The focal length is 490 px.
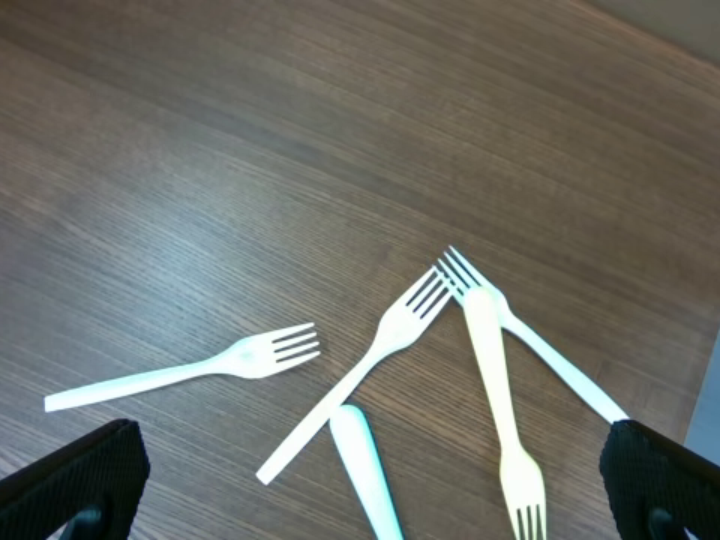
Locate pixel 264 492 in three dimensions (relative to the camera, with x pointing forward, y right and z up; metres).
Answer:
(0.292, -0.057, -0.133)

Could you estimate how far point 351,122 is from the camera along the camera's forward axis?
36.8 centimetres

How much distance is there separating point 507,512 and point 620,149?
282mm

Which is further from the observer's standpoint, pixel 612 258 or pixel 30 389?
pixel 612 258

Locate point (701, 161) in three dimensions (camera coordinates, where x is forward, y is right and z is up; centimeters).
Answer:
(37.7, 27.4, 8.7)

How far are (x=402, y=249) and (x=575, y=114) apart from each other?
7.27 inches

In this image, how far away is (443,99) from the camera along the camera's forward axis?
0.379 meters

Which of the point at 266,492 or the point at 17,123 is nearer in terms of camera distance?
the point at 266,492

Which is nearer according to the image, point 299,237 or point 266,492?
point 266,492

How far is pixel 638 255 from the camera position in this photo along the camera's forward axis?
35.0cm

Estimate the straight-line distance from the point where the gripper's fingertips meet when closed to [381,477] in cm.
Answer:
21.8

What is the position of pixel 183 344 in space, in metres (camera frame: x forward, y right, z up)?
(0.314, -0.112, -0.047)

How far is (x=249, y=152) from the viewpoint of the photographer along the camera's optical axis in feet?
1.166

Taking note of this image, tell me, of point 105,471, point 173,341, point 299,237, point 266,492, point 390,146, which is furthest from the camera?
point 390,146

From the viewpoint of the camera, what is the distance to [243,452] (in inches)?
11.73

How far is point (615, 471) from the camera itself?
89mm

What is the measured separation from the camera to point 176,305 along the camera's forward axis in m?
0.321

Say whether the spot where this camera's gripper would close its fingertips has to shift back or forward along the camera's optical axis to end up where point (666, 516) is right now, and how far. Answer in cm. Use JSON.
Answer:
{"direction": "back", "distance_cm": 1.9}

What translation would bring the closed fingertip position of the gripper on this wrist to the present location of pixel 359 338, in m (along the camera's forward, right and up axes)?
(0.226, -0.003, -0.011)

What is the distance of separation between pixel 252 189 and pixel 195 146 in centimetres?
5.4

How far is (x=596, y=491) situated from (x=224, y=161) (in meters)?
0.334

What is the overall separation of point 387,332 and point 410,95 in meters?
0.187

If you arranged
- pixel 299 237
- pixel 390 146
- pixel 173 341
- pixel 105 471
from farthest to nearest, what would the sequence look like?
1. pixel 390 146
2. pixel 299 237
3. pixel 173 341
4. pixel 105 471

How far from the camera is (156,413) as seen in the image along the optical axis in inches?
11.87

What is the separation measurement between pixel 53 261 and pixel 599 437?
1.234 feet

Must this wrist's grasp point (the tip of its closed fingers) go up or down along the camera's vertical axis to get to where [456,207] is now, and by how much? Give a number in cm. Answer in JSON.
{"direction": "up", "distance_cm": 7.9}

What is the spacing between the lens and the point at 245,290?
0.327m
